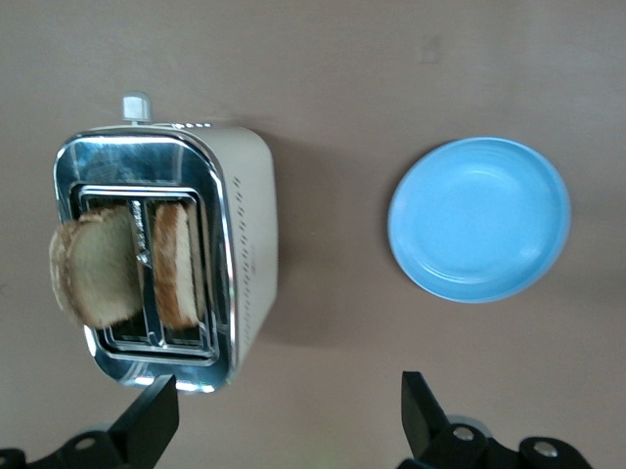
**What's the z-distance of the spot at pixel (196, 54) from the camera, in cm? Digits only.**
44.3

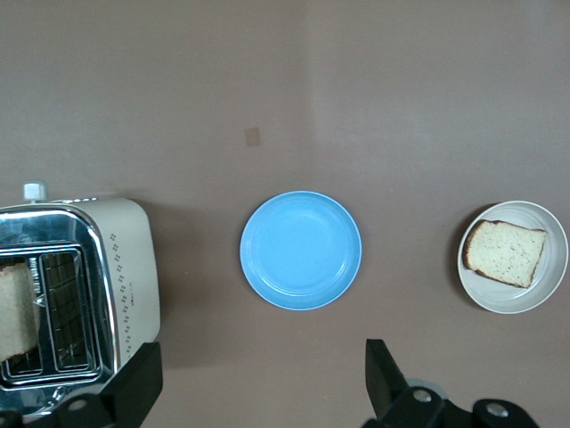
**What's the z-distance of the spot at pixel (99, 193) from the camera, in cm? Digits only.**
55.6

